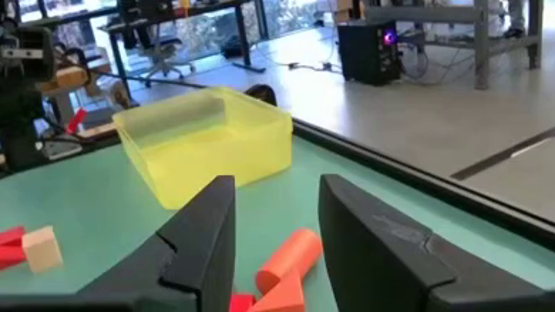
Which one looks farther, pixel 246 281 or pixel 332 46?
pixel 332 46

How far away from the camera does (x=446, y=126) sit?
2.921 metres

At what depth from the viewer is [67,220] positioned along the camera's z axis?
534mm

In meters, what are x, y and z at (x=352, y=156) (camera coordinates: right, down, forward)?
(0.090, -0.001, 0.579)

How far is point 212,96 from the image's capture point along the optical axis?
30.14 inches

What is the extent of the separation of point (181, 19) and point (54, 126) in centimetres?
376.3

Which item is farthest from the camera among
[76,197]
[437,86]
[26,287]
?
[437,86]

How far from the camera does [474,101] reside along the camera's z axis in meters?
3.223

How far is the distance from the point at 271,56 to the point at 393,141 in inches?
96.12

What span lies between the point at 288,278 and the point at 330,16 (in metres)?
5.026

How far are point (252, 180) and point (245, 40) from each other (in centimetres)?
437.8

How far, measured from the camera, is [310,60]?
4.664m

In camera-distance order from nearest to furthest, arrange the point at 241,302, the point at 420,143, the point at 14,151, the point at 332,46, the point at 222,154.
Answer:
the point at 241,302 < the point at 222,154 < the point at 14,151 < the point at 420,143 < the point at 332,46

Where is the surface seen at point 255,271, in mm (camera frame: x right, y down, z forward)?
(-20, 97, 402)

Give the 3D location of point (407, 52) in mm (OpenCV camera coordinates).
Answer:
(1105, -895, 3999)

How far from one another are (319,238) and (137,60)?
173.00 inches

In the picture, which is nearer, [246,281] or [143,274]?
[143,274]

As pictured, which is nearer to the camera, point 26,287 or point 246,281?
point 246,281

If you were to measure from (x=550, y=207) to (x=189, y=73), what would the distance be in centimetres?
355.6

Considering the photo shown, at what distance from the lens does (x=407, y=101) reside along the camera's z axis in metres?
3.425

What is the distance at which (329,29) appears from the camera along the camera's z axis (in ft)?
16.755

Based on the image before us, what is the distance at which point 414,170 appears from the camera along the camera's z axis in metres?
0.502

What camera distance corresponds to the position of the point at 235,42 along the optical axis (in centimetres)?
483.3
